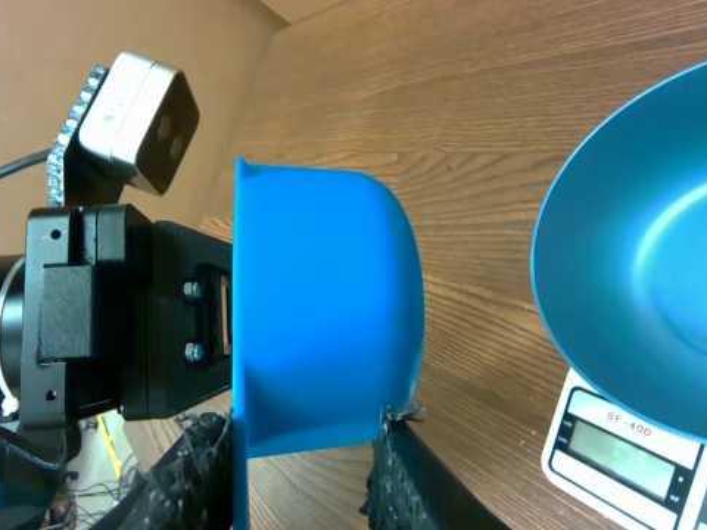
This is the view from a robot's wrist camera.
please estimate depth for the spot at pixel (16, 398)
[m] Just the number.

0.146

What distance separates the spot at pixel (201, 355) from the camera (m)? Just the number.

0.155

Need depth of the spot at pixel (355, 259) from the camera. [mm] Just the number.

114

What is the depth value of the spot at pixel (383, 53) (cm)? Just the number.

60.3

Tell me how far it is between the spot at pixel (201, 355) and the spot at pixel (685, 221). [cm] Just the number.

25.9

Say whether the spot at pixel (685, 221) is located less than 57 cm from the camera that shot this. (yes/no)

Yes

